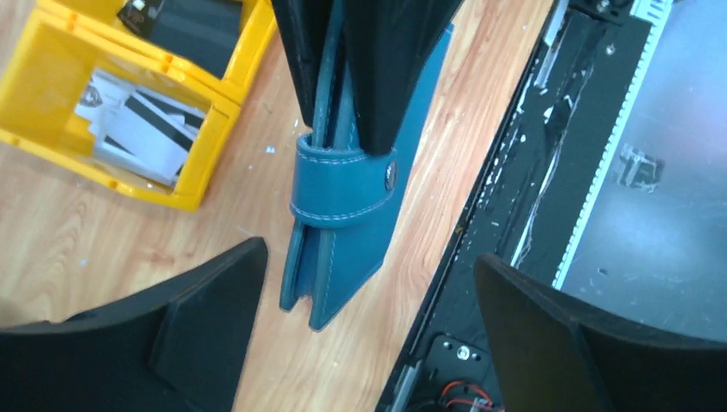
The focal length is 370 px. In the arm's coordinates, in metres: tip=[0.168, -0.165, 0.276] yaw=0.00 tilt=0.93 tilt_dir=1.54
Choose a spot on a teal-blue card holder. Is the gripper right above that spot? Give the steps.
Teal-blue card holder: pixel (342, 206)
Where the gripper would land: (368, 255)
Error right in the picture ≈ -0.009 m
Error up in the picture ≈ 0.016 m
Picture right, in the arm's axes = (cos(yaw), sin(yaw)) = (cos(0.00), sin(0.00)) = (1.000, 0.000)
Picture up, in the arm's axes = (-sin(yaw), cos(yaw)) = (0.000, 1.000)
Move = error right × picture right + error up × picture up = -0.009 × (1.000, 0.000) + 0.016 × (0.000, 1.000) = (-0.009, 0.016) m
Goal = tip + move = (0.168, -0.165) + (-0.009, 0.016) = (0.159, -0.149) m
Distance to move = √((-0.009)² + 0.016²) = 0.018 m
Lined up (within 0.02 m)? 0.018 < 0.02, so yes
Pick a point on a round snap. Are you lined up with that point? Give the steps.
Round snap: pixel (391, 172)
Where the gripper would land: (368, 255)
Error right in the picture ≈ 0.005 m
Error up in the picture ≈ 0.027 m
Picture right, in the arm's axes = (cos(yaw), sin(yaw)) = (cos(0.00), sin(0.00)) = (1.000, 0.000)
Picture up, in the arm's axes = (-sin(yaw), cos(yaw)) = (0.000, 1.000)
Move = error right × picture right + error up × picture up = 0.005 × (1.000, 0.000) + 0.027 × (0.000, 1.000) = (0.005, 0.027) m
Goal = tip + move = (0.168, -0.165) + (0.005, 0.027) = (0.173, -0.138) m
Distance to move = √(0.005² + 0.027²) = 0.027 m
Lined up (within 0.02 m)? 0.027 ≥ 0.02, so no
